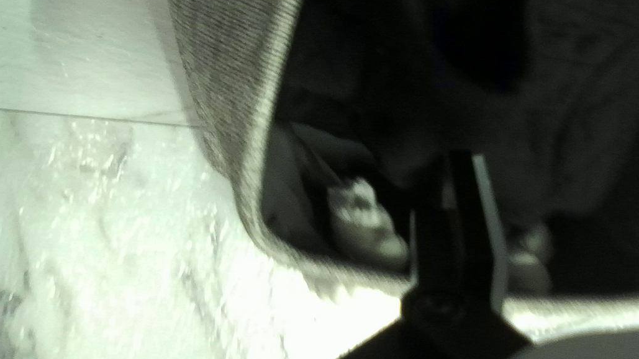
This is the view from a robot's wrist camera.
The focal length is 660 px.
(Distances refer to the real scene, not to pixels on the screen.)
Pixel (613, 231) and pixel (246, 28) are 18.5 centimetres apart.
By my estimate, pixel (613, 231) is 28.7 centimetres from the camera.
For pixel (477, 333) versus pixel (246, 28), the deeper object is pixel (246, 28).
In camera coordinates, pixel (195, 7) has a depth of 24.5 centimetres.
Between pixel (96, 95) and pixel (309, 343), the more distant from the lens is pixel (309, 343).
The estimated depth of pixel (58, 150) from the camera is 30.4 centimetres.
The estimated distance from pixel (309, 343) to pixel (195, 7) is 19.5 centimetres.
